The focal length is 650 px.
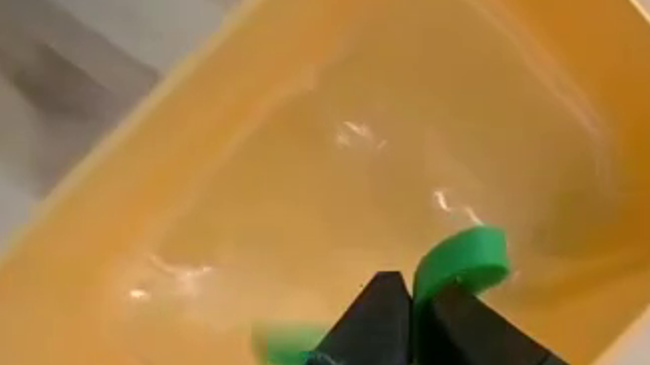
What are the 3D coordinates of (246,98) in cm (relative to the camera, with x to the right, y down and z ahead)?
(-2.5, -2.7, 21.0)

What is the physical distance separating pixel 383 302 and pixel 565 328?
140mm

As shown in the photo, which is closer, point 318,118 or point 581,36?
point 581,36

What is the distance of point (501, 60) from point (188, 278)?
5.14 inches

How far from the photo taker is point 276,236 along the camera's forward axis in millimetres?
223

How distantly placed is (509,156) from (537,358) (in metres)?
0.160

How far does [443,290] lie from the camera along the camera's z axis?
9.6cm

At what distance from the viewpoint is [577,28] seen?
0.200 m

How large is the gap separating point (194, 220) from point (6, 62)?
0.078 m

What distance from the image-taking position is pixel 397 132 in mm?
223

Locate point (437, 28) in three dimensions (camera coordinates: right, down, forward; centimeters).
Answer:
(3.9, -5.2, 22.0)

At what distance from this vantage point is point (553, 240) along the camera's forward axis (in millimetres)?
227

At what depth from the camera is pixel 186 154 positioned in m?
0.207

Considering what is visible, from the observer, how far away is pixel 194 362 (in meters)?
0.226

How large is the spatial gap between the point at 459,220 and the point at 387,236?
26 mm

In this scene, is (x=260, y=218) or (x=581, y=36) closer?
(x=581, y=36)

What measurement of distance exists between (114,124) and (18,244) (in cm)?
8.4

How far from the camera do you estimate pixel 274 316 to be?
0.226 meters

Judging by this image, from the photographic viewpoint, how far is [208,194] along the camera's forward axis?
220mm

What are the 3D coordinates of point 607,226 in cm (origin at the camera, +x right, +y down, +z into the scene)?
(9.8, 1.5, 22.0)
